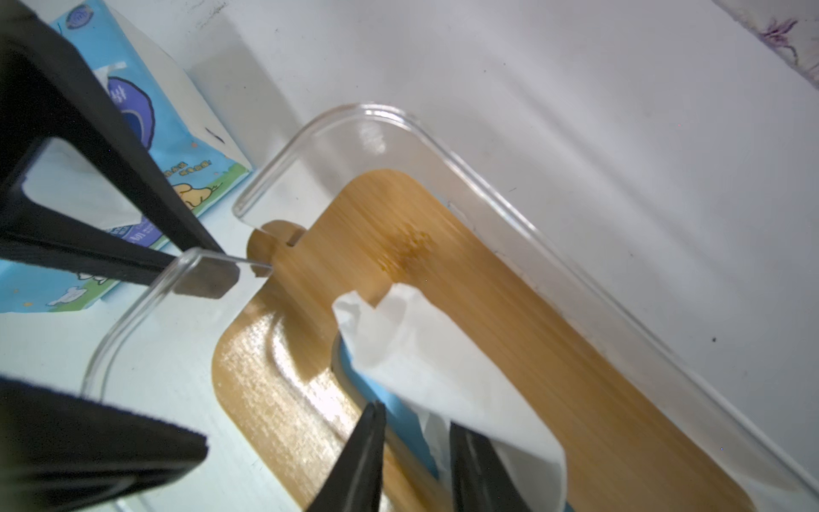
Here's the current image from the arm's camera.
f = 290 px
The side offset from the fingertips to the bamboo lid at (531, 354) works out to 4 cm to the right.
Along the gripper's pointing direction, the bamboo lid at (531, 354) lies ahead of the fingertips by 1 cm.
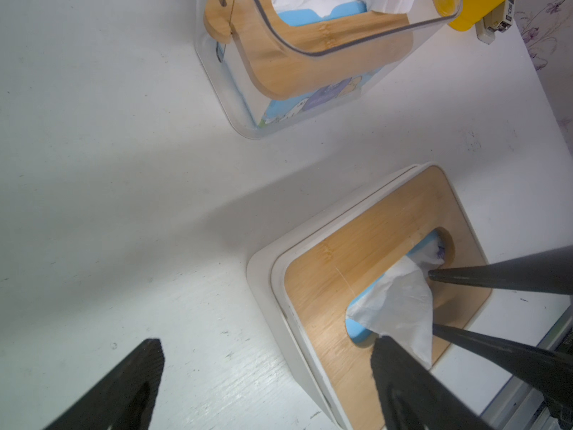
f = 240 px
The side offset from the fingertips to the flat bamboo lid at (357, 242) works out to 6 cm to the right.
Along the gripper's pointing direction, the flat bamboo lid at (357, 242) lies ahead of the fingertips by 7 cm.
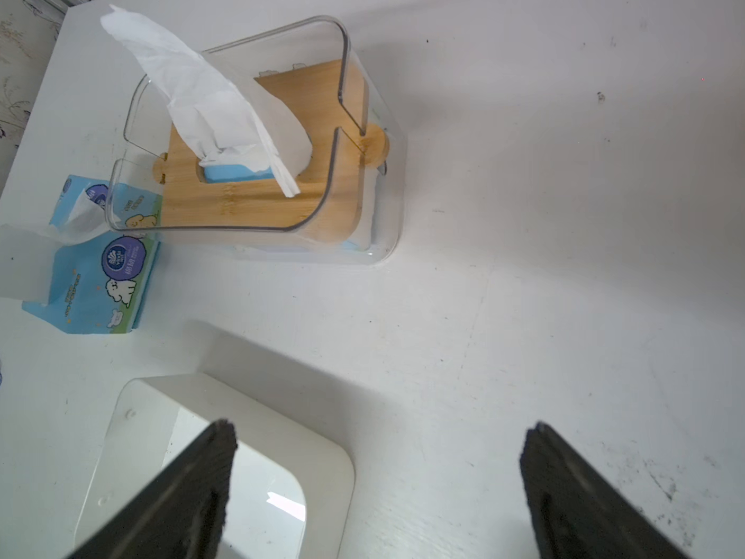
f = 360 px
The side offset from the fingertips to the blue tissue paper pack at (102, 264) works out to 25 cm to the left.
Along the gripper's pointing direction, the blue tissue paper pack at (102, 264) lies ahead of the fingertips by 22 cm.
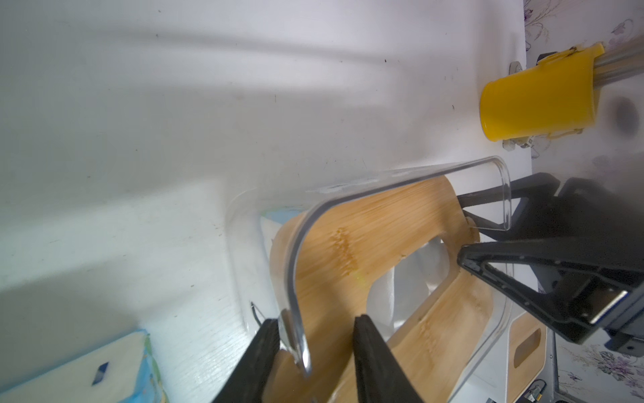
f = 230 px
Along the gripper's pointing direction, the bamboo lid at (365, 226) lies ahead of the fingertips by 3 cm.
